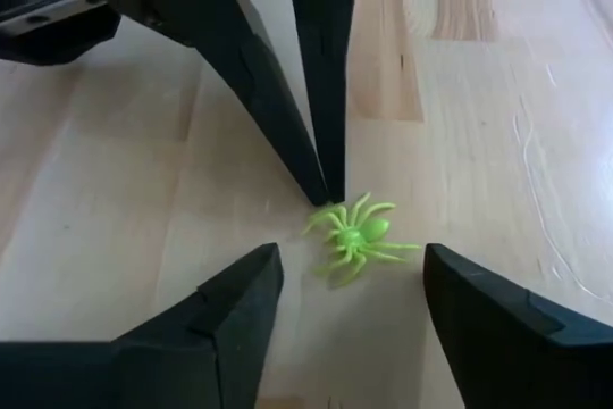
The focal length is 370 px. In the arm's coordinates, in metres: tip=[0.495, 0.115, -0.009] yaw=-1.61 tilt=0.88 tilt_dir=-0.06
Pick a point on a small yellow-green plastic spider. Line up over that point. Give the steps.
Small yellow-green plastic spider: pixel (360, 232)
Where the gripper would land: (359, 265)
Gap right in the image ~ -0.001 m
Gap up in the image ~ 0.007 m
Image right, in the arm's axes = (cos(yaw), sin(yaw)) = (cos(-1.61), sin(-1.61)) = (-0.039, -0.999)
Image up, in the arm's axes = (-sin(yaw), cos(yaw)) = (0.999, -0.039)
Move = gap right * image right + gap up * image up = -0.001 * (-0.039, -0.999) + 0.007 * (0.999, -0.039) = (0.007, 0.001) m
Goal = tip + move = (0.495, 0.115) + (0.007, 0.001) = (0.502, 0.116) m
Distance to move = sqrt(0.007**2 + 0.001**2) = 0.007 m
Lined up before moving (within 0.02 m)? 0.007 < 0.02, so yes
